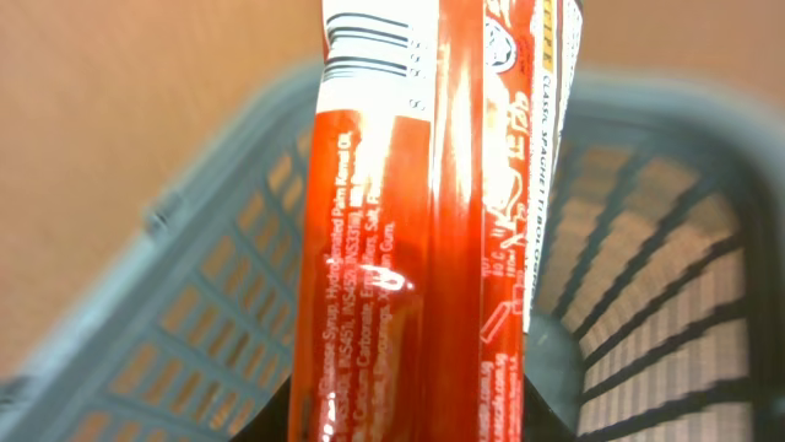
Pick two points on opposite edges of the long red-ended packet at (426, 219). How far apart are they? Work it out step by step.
Real span ≈ 4.1 cm
Opposite edges: (307, 210), (541, 229)
Span in the image = sqrt((541 - 307)^2 + (229 - 210)^2) = 235 px
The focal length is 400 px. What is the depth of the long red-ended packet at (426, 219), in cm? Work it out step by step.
Depth = focal length * real span / span in the image = 400 * 4.1 / 235 = 7.0 cm
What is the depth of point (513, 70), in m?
0.069
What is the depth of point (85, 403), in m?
0.184
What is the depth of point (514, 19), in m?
0.069
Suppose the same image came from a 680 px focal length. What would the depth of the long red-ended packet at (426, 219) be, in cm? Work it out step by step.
Depth = focal length * real span / span in the image = 680 * 4.1 / 235 = 11.9 cm
